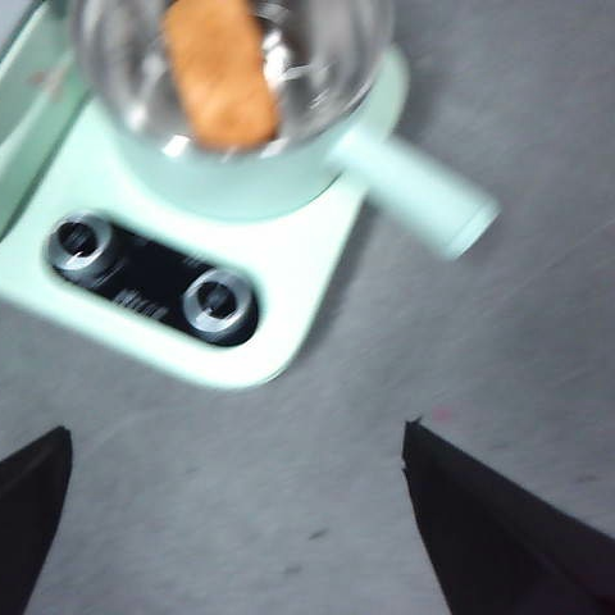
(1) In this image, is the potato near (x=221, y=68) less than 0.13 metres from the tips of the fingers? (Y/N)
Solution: N
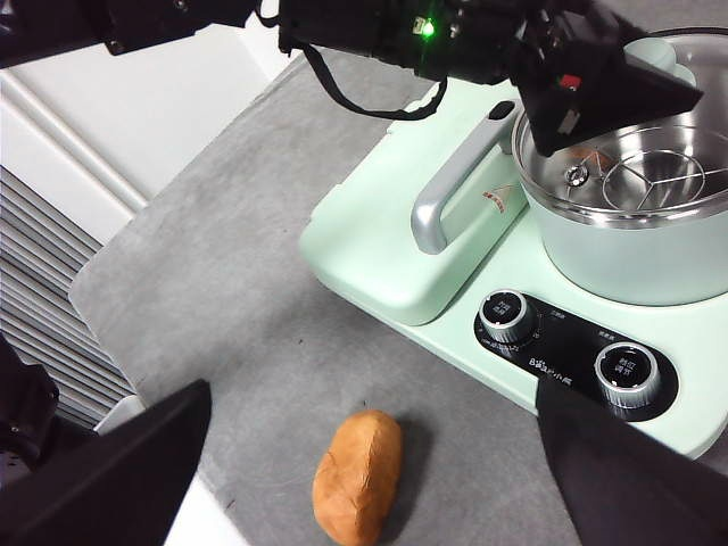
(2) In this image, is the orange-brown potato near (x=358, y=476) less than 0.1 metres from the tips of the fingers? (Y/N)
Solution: N
